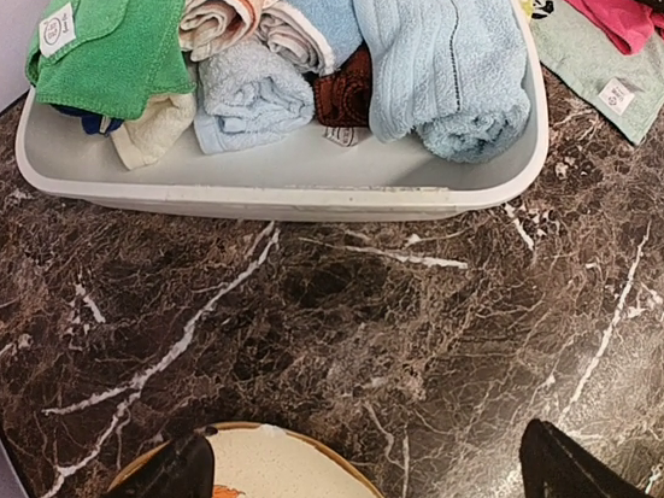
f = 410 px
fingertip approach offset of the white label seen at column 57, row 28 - 0.14 meters
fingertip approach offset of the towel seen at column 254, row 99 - 0.23 meters
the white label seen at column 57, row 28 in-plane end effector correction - 0.18 meters to the left / 0.12 meters up
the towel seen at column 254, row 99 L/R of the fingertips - Left
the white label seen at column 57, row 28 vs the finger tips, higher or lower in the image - Higher
